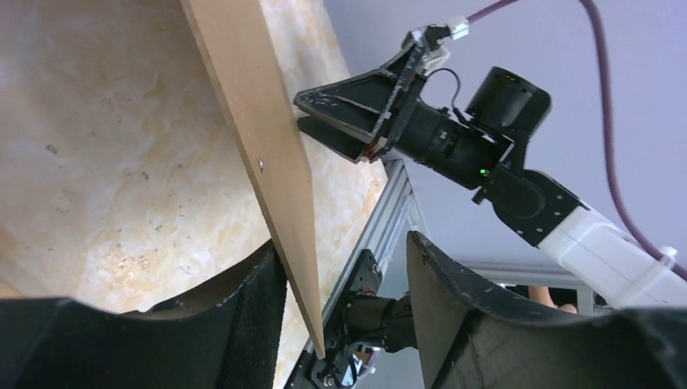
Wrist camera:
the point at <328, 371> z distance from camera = 0.421 m
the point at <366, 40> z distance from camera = 0.544 m
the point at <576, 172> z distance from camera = 0.551 m
